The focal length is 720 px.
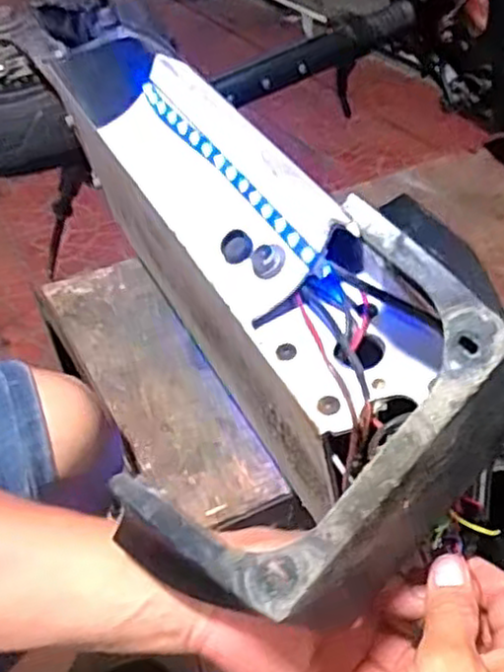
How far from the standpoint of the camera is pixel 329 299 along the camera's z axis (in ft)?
1.306

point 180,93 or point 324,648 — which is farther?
point 180,93

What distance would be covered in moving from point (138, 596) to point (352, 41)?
1.979ft

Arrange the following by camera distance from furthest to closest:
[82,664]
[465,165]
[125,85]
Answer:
1. [465,165]
2. [82,664]
3. [125,85]

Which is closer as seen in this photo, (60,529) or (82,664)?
(60,529)

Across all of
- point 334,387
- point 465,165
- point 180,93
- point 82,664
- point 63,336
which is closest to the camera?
point 334,387

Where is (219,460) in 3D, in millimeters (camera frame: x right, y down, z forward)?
(-25, 97, 553)

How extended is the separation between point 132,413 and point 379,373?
0.287 metres

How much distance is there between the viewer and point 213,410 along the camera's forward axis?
0.595 m

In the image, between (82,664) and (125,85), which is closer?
(125,85)

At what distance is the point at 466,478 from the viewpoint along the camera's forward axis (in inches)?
13.62

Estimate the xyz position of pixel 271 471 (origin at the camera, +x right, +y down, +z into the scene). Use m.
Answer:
(0.015, 0.104, 0.541)

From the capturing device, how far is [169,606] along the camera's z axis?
37.6 cm

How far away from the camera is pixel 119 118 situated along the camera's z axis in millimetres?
558

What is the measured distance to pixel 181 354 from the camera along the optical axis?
65.0cm

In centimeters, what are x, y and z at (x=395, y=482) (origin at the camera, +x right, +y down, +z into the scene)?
(5.8, 6.0, 28.7)

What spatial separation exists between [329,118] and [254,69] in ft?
0.376

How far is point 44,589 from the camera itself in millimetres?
371

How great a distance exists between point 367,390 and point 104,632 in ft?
0.624

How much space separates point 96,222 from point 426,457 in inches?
55.52

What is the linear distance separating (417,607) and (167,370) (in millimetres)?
338

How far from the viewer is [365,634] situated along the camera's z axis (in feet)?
1.307

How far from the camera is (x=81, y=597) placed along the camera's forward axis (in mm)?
373
